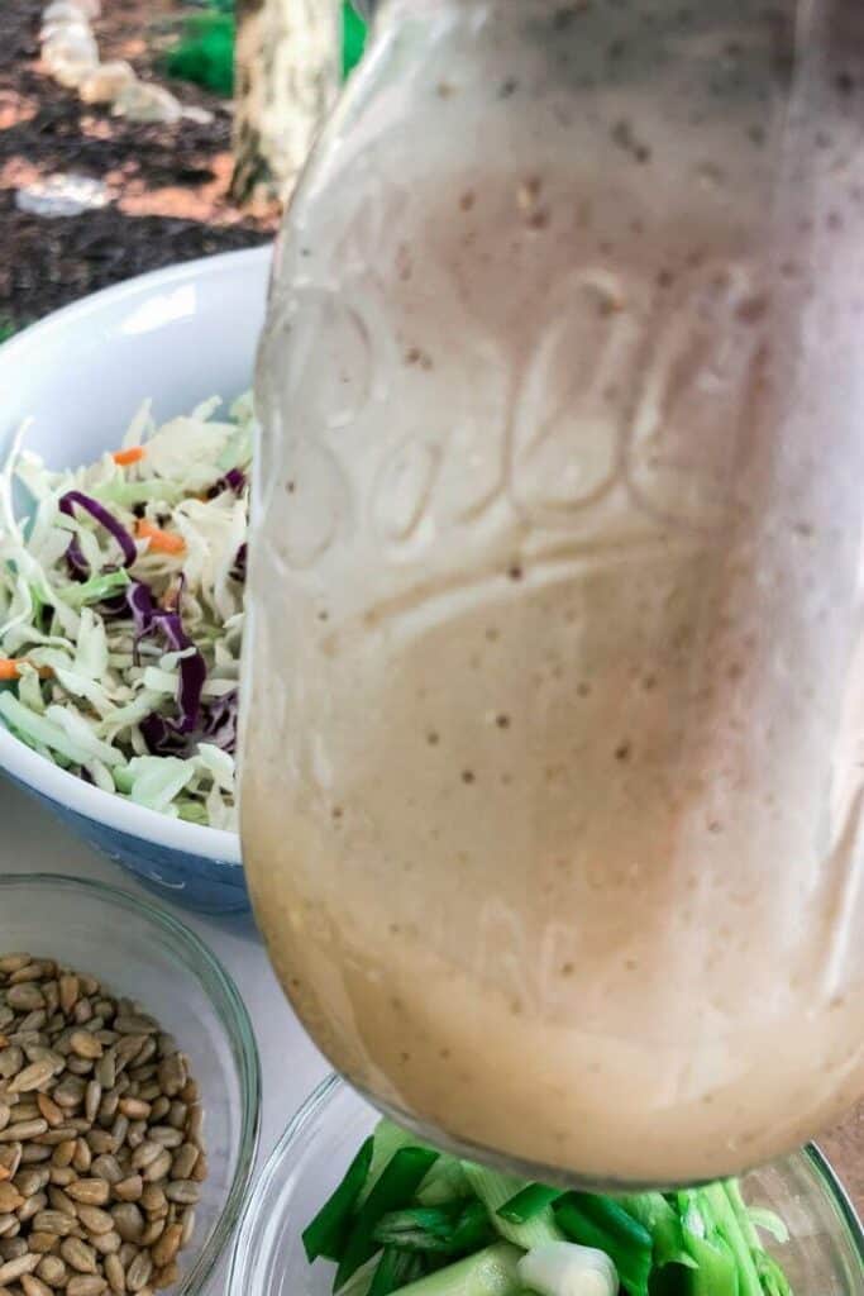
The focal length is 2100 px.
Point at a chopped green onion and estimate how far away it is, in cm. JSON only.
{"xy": [337, 1210], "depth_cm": 39.5}
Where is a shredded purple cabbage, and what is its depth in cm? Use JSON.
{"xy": [187, 667], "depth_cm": 49.7}
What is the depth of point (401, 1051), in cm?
25.4
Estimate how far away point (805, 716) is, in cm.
23.9
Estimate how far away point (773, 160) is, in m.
0.232
